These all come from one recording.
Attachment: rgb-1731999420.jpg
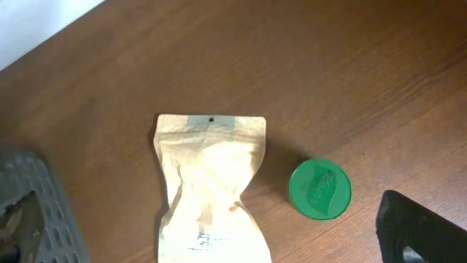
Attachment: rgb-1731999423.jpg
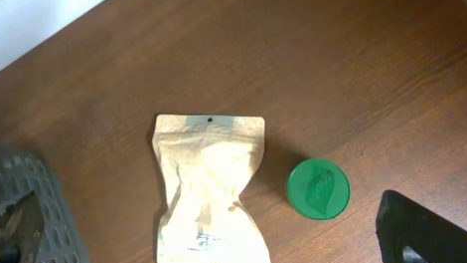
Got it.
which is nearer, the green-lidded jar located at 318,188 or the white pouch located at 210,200 Closer: the green-lidded jar
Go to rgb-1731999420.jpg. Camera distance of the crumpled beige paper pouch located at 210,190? 408mm from the camera.
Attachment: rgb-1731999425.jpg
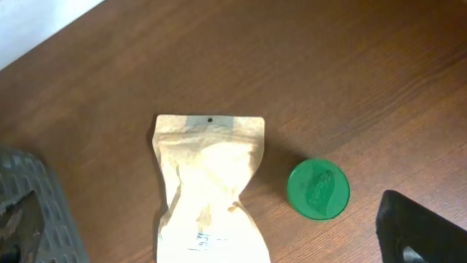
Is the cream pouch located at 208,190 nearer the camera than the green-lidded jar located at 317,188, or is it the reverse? That would be the green-lidded jar.
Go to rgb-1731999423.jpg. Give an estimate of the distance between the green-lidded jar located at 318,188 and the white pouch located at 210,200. My estimate is 134mm.
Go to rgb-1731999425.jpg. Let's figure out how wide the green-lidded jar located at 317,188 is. Around 65mm, I'd say.
